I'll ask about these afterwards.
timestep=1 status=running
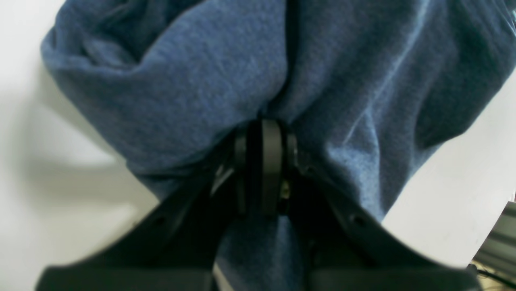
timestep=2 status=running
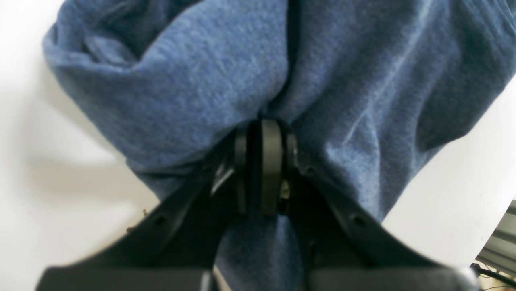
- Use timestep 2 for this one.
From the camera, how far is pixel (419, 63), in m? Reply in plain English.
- Relative to the camera, pixel (419, 63) sits at a depth of 0.117 m.
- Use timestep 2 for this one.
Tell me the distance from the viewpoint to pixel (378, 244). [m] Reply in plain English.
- The image puts pixel (378, 244) at a depth of 0.054 m.
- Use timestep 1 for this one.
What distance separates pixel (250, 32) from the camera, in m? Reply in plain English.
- From the lens, pixel (250, 32) is about 0.092 m away.
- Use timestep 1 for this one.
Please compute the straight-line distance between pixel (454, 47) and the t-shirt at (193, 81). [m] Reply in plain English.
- Measured in 3D, the distance from pixel (454, 47) to the t-shirt at (193, 81) is 0.139 m.
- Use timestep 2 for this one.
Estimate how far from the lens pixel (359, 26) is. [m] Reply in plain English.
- The camera's distance to pixel (359, 26) comes out to 0.098 m.
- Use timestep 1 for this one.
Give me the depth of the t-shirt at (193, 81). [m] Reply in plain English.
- Measured from the camera, the t-shirt at (193, 81) is 0.087 m away.
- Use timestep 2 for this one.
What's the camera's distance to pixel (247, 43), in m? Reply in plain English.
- Seen from the camera, pixel (247, 43) lies at a depth of 0.091 m.
